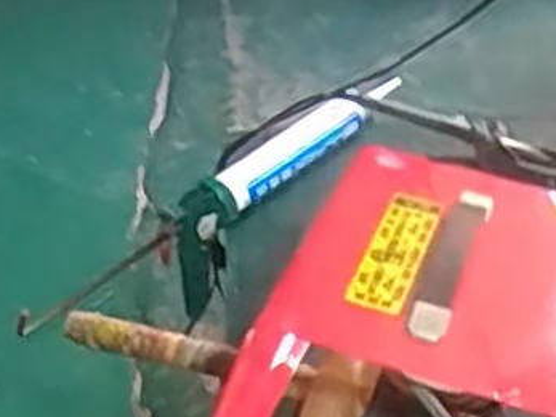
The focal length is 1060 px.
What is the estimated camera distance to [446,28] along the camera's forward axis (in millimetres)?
2670

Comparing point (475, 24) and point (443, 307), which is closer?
point (443, 307)

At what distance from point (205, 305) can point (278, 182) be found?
155mm

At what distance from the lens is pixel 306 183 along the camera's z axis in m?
1.171

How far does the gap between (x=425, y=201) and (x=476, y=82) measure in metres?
1.738

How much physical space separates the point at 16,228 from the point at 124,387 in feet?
1.928

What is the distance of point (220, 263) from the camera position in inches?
43.81

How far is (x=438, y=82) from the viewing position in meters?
2.631

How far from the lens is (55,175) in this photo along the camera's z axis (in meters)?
2.462

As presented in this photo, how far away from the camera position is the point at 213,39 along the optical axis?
271.4 cm

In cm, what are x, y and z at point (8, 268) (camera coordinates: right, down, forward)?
(-54.4, 12.1, 209.7)

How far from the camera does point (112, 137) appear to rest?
7.962 ft

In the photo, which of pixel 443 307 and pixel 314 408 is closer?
pixel 443 307

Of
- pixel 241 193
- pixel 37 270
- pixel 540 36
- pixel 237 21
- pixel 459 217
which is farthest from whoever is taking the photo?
pixel 237 21

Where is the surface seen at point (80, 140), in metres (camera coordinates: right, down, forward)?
(-0.468, -0.162, 2.484)

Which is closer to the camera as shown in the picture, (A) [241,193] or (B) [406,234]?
(B) [406,234]

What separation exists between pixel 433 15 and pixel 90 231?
42.16 inches

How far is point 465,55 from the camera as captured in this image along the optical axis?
8.543 ft

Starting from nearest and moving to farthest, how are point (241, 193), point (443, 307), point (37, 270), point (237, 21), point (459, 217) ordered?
point (443, 307) < point (459, 217) < point (241, 193) < point (37, 270) < point (237, 21)

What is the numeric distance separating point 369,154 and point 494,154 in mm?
217

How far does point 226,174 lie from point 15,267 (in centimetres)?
112.0

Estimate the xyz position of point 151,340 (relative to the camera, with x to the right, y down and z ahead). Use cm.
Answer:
(-11.7, 12.3, 97.1)

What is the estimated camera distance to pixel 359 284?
2.586ft
